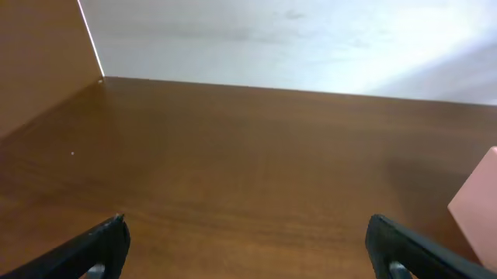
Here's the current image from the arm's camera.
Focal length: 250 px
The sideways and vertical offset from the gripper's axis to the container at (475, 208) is 10.0 inches right and 4.7 inches down.
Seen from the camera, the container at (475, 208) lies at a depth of 11.0 inches.
